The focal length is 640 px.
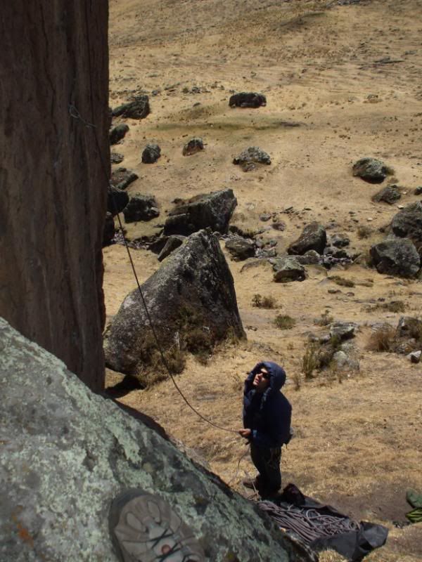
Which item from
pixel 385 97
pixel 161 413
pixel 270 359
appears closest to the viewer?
pixel 161 413

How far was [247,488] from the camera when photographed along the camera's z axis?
5.59 meters

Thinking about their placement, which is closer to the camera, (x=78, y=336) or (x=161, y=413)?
(x=78, y=336)

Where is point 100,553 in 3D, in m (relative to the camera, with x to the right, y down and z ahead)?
(-0.40, 0.99, 2.33)

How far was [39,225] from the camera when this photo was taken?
13.2 feet

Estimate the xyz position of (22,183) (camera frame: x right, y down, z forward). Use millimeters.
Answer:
(-1112, -576, 3781)

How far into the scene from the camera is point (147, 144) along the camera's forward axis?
25438 mm

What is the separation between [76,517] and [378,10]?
136 feet

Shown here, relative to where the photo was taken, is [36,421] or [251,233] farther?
[251,233]

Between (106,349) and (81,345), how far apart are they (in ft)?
13.2

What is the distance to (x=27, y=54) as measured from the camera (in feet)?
12.5

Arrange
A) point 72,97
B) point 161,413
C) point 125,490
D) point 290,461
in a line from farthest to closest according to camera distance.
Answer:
point 161,413 → point 290,461 → point 72,97 → point 125,490

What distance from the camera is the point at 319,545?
4.56m

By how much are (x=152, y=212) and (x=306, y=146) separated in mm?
6815

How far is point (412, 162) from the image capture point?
69.1ft

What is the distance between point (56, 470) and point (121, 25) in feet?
160

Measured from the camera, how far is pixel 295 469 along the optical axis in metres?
6.07

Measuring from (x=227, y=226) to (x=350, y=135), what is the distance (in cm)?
812

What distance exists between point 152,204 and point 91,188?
15.1 meters

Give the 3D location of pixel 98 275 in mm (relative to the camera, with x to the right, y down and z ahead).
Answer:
(-1026, -54, 5816)

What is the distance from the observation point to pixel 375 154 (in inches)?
866

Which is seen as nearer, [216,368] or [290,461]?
[290,461]

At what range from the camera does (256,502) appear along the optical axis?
502 centimetres
